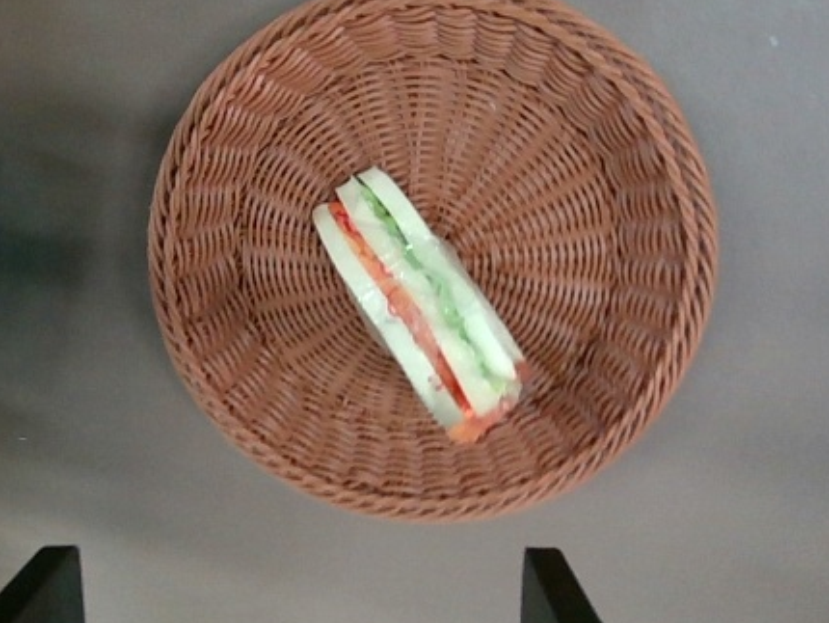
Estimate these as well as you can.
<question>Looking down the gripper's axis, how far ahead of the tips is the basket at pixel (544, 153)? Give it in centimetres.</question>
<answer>25.6 centimetres</answer>
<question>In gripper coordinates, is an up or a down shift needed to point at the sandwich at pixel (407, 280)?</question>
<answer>Up</answer>
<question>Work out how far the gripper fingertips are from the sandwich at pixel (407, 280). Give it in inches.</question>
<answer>8.4 inches</answer>
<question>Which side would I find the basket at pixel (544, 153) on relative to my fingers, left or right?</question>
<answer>Right</answer>
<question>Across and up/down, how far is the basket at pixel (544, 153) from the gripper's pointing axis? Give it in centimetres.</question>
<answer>11.0 centimetres right, then 10.0 centimetres up</answer>
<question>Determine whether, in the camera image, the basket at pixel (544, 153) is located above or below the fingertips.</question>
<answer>Above</answer>
